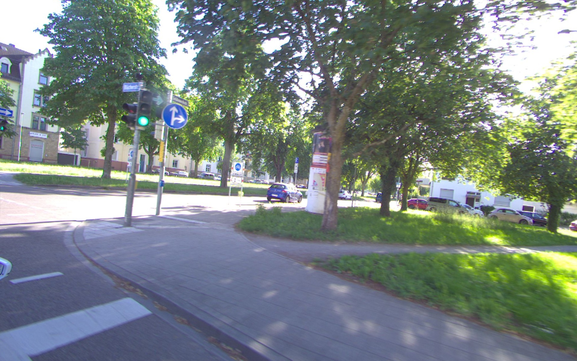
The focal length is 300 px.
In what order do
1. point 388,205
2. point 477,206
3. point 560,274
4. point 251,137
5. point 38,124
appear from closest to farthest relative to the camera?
point 560,274 → point 388,205 → point 251,137 → point 477,206 → point 38,124

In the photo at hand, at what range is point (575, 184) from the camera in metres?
19.8

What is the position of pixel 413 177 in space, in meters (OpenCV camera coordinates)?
(11.02, -0.97, 26.47)

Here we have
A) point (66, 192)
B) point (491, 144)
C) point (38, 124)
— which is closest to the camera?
point (491, 144)

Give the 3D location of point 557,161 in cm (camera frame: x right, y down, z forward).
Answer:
(1685, -162, 1865)

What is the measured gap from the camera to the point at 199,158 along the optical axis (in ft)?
190

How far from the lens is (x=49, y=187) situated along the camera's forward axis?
14.5m

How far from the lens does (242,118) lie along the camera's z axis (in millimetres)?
27653

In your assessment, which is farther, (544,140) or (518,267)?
(544,140)

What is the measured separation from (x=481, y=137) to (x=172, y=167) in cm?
6710

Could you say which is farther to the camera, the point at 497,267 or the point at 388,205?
the point at 388,205

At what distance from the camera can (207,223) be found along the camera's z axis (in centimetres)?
837

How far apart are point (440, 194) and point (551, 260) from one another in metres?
39.3

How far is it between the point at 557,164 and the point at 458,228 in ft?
30.7

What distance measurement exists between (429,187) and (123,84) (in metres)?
44.9

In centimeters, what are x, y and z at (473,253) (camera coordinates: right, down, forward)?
(496, 169, 801)

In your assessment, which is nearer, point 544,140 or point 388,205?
point 388,205

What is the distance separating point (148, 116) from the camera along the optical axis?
22.5ft

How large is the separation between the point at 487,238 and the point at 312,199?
7137 mm

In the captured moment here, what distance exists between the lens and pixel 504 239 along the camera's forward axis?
12088 millimetres

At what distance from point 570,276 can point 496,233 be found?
955 centimetres

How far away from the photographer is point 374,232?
29.5 ft

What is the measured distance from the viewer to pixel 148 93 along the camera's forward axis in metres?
6.80
